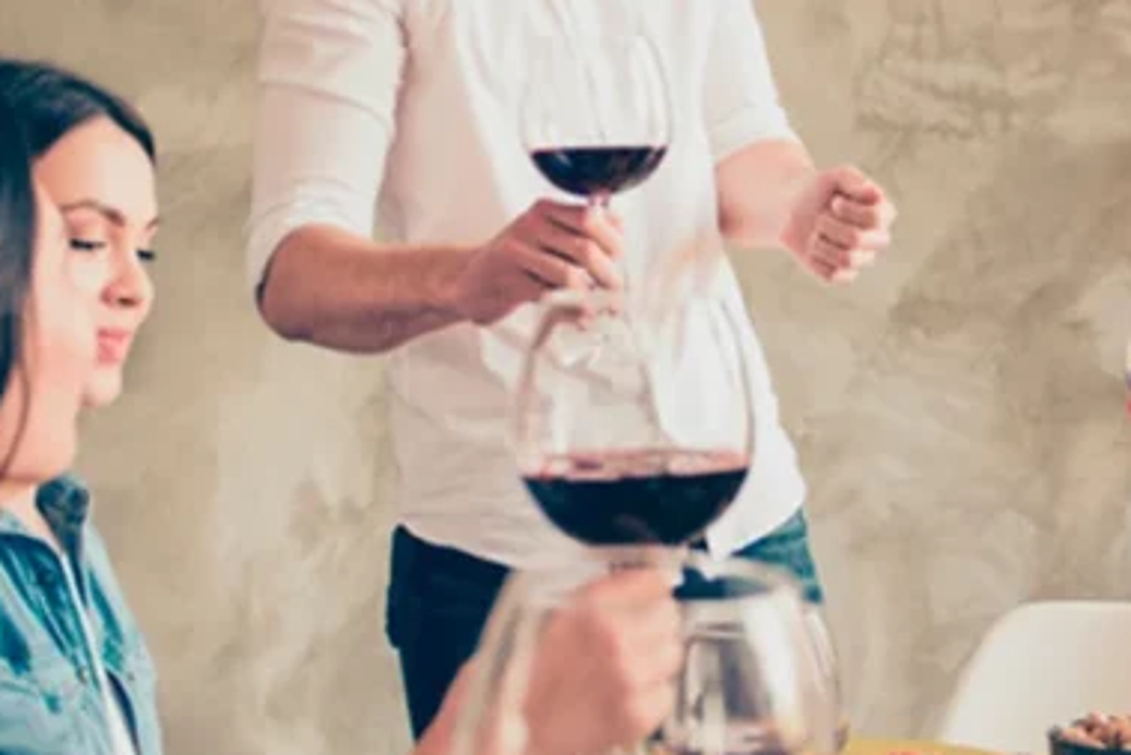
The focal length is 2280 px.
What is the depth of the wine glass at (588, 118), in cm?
183.3
